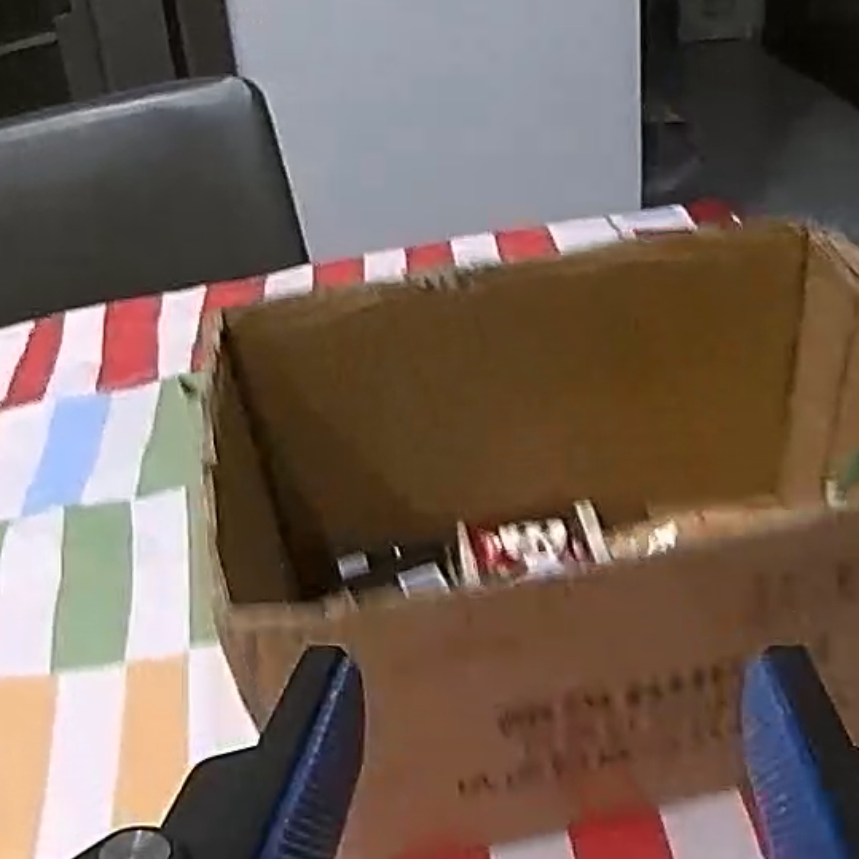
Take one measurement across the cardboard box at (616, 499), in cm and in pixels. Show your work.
Actual size ~ 19.5 cm
Opposite edges: (567, 255), (677, 795)
Size in the image = sqrt((677 - 567)**2 + (795 - 255)**2) = 551 px
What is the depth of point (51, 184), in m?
0.698
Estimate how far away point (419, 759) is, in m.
0.271
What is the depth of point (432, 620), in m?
0.231
